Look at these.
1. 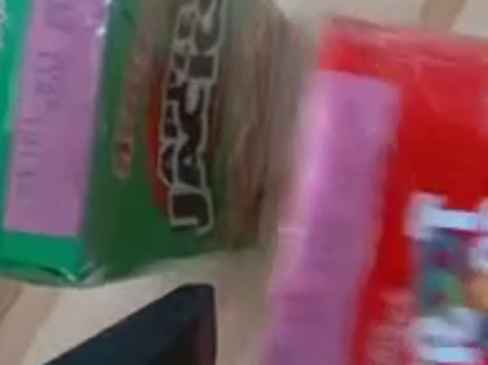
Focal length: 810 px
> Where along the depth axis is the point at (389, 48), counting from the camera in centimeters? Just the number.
11.9
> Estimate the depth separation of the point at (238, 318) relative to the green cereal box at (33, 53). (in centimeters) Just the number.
11.6
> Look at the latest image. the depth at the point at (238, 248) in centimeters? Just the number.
22.7
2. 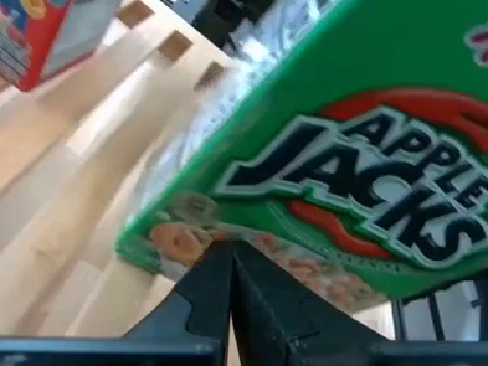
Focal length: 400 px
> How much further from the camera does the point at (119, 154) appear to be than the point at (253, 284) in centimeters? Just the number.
7.4
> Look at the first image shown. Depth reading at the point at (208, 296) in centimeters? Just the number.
10.4
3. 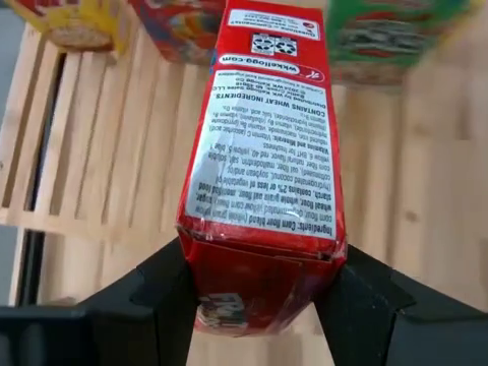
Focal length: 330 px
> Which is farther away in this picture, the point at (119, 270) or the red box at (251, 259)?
point at (119, 270)
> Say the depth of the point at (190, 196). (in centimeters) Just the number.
7.7
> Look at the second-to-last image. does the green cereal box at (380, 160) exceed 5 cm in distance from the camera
Yes
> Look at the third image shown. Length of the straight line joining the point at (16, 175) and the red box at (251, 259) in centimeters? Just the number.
32.6
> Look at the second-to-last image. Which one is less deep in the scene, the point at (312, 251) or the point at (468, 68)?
point at (468, 68)
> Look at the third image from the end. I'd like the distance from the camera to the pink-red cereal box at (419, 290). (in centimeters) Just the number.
11.4
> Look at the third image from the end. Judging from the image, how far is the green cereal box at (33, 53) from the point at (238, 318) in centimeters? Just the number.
13.4
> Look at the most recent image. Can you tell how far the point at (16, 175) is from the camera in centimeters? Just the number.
31.0
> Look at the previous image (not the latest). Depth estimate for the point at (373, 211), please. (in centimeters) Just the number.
9.2
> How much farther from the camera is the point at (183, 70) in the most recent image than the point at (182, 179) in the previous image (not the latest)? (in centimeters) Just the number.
21.9
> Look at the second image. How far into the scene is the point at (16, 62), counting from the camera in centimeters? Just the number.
12.6
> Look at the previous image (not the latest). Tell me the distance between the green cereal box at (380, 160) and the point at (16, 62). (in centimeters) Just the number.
11.7
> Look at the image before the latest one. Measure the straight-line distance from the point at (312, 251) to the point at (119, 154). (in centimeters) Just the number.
8.7
